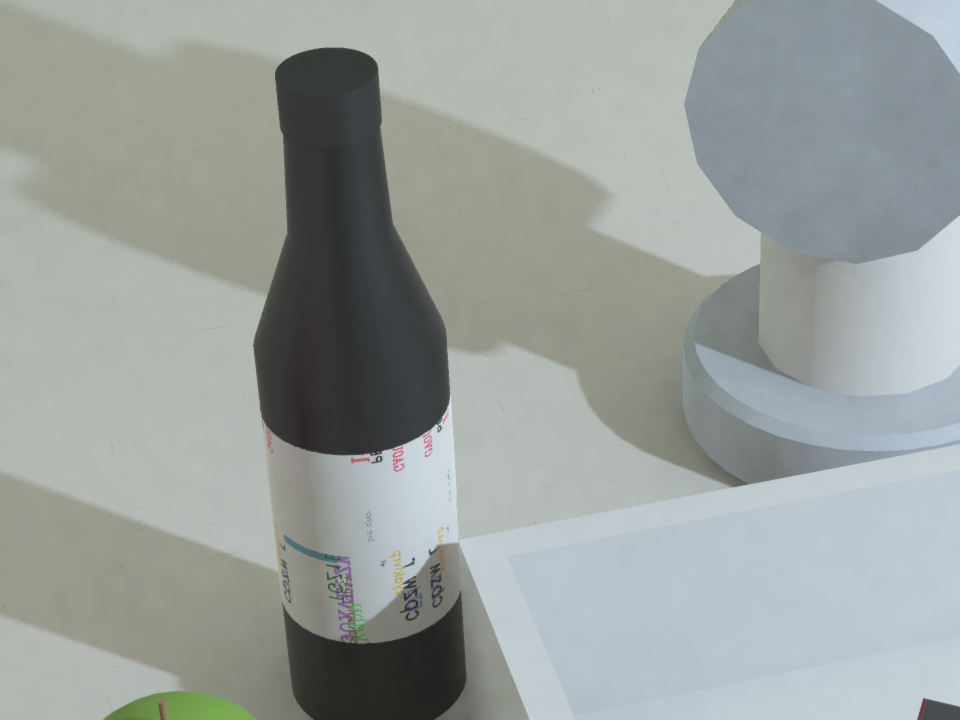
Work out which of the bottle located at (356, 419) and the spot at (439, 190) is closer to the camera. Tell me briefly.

Looks like the bottle located at (356, 419).

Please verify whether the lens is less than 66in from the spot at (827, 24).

Yes

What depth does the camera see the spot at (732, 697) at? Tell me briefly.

The depth is 33.4in.

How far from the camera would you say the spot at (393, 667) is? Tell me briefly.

32.6in, roughly.

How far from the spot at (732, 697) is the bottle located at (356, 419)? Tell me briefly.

It comes to 6.7in.

